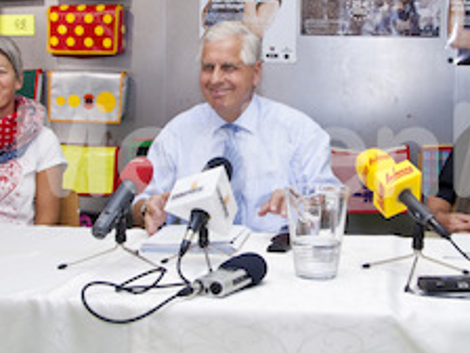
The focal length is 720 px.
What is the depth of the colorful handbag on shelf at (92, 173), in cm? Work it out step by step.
Opposite edges: (63, 173), (116, 173)
Actual size parallel to the image plane: about 26.1 cm
Size in the image = 116 - 63 = 53 px
Depth = focal length * actual size / size in the image = 720 * 26.1 / 53 = 354.6 cm
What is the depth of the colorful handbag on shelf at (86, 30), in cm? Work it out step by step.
Opposite edges: (47, 29), (125, 29)
Actual size parallel to the image plane: about 38.6 cm
Size in the image = 125 - 47 = 78 px
Depth = focal length * actual size / size in the image = 720 * 38.6 / 78 = 356.3 cm
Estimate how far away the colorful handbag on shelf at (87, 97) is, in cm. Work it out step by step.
Opposite edges: (46, 95), (126, 98)
Actual size parallel to the image plane: about 39.9 cm
Size in the image = sqrt((126 - 46)^2 + (98 - 95)^2) = 80 px
Depth = focal length * actual size / size in the image = 720 * 39.9 / 80 = 359.1 cm
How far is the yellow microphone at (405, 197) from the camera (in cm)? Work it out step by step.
Opposite edges: (357, 156), (450, 237)
Actual size parallel to the image plane: about 26.2 cm
Size in the image = sqrt((450 - 357)^2 + (237 - 156)^2) = 123 px
Depth = focal length * actual size / size in the image = 720 * 26.2 / 123 = 153.4 cm
